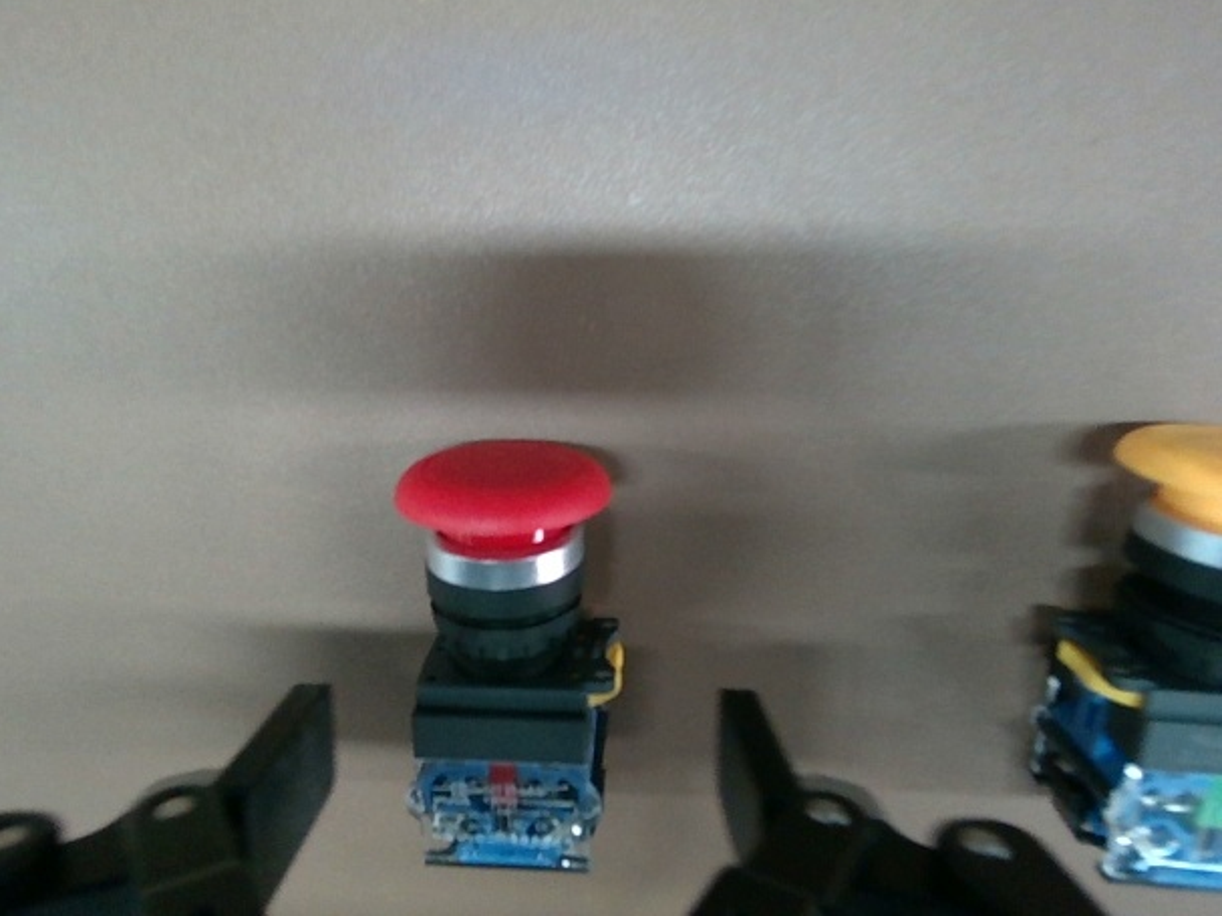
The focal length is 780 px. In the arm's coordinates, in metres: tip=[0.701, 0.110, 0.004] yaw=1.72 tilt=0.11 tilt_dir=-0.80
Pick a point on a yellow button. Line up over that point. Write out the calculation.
Yellow button: pixel (1174, 633)
Where the gripper would land: (531, 719)
Error right in the picture ≈ 0.117 m
Error up in the picture ≈ 0.029 m
Picture right, in the arm's axes = (cos(yaw), sin(yaw)) = (cos(1.72), sin(1.72)) = (-0.149, 0.989)
Picture up, in the arm's axes = (-sin(yaw), cos(yaw)) = (-0.989, -0.149)
Move = error right × picture right + error up × picture up = 0.117 × (-0.149, 0.989) + 0.029 × (-0.989, -0.149) = (-0.046, 0.111) m
New position = tip + move = (0.701, 0.110) + (-0.046, 0.111) = (0.655, 0.221) m
Length of the move = √((-0.046)² + 0.111²) = 0.120 m
Lined up already (within 0.02 m)? 0.120 ≥ 0.02, so no
